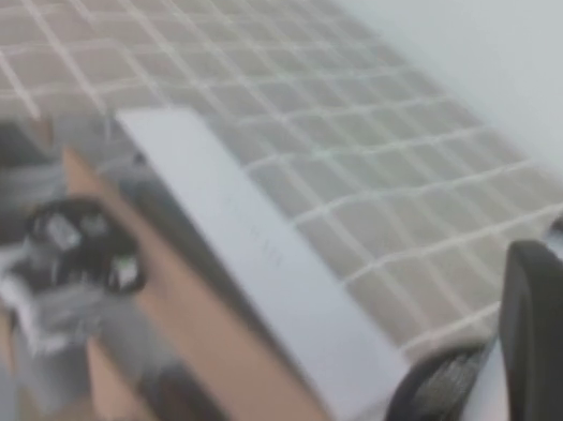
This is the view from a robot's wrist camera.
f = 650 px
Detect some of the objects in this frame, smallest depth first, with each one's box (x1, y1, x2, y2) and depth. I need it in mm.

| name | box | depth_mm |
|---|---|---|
| brown wooden strip | [87, 340, 157, 421] | 219 |
| white plastic part | [0, 273, 71, 355] | 227 |
| brown wooden strip | [63, 149, 328, 421] | 242 |
| white flat strip | [118, 109, 408, 421] | 264 |
| black plastic part | [27, 197, 145, 295] | 272 |
| brown wooden strip | [31, 117, 55, 148] | 322 |

